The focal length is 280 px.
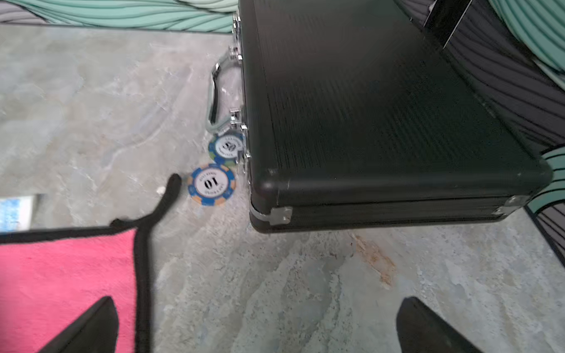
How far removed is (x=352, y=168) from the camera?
0.613ft

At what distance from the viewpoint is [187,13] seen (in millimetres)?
399

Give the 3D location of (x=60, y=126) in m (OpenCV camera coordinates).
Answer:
(-0.219, -0.046, 0.250)

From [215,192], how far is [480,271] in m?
0.210

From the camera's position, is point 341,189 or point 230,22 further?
point 230,22

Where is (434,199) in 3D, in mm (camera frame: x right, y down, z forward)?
(103, 14, 208)

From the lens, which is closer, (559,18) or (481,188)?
(481,188)

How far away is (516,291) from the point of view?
22.9 centimetres

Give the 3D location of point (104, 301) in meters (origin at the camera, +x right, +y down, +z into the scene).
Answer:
(-0.055, 0.036, 0.083)

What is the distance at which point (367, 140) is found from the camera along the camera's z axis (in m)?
0.203

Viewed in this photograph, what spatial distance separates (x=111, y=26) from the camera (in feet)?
1.293

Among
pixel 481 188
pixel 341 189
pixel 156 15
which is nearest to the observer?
pixel 341 189

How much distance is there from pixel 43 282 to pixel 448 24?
54.7 cm

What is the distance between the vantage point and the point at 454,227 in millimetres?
252

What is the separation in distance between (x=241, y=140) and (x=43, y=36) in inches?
12.62

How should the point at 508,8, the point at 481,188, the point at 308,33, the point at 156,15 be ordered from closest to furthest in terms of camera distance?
the point at 481,188 → the point at 308,33 → the point at 508,8 → the point at 156,15

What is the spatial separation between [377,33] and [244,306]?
0.906ft

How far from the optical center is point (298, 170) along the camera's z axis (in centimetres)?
17.9

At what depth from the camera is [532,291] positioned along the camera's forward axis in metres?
0.231

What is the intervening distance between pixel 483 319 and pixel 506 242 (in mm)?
73

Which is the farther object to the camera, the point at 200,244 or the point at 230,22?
the point at 230,22

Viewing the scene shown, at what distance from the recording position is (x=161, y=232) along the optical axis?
0.208m
